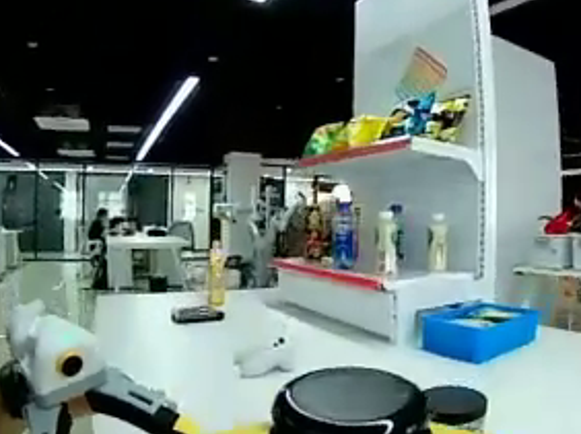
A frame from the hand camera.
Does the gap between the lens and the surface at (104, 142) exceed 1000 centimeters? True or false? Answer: False
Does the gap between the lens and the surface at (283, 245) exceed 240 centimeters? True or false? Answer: True
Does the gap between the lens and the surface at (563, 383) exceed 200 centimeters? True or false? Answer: False
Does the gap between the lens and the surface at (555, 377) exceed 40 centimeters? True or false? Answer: True
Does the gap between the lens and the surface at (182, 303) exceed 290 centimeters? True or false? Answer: False
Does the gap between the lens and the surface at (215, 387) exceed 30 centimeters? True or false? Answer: True
